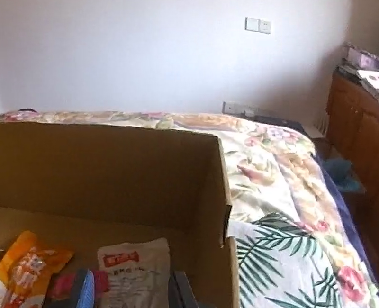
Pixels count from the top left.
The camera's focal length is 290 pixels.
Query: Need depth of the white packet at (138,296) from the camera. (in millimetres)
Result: I'd say 236 millimetres.
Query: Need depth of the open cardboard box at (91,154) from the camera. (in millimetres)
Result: I'd say 295 millimetres.
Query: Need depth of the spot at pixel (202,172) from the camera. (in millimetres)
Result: I'd say 300 millimetres.
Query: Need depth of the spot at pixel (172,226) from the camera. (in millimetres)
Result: I'd say 334 millimetres.
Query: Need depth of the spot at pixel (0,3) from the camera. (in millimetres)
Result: I'd say 1579 millimetres.
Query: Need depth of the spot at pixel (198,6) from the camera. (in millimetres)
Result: I'd say 1700 millimetres.
